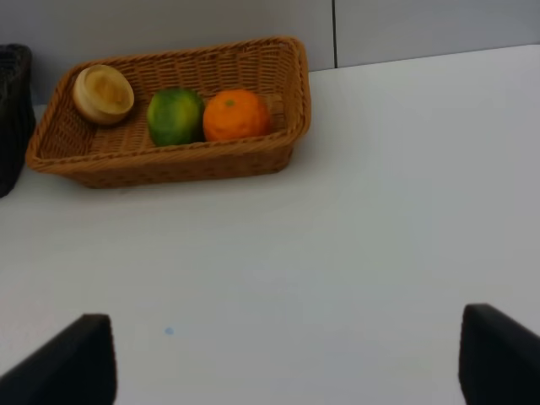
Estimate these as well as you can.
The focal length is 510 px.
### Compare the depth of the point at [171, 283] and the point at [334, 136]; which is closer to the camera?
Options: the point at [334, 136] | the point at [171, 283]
the point at [171, 283]

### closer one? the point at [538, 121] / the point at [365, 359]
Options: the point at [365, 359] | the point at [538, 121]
the point at [365, 359]

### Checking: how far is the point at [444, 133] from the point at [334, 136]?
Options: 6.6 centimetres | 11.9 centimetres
11.9 centimetres

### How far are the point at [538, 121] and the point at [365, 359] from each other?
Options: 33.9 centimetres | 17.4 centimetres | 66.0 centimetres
33.9 centimetres

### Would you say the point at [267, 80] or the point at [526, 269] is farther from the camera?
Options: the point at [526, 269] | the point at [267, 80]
the point at [267, 80]

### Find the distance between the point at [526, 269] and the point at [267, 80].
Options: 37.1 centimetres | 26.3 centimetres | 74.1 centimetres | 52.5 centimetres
37.1 centimetres

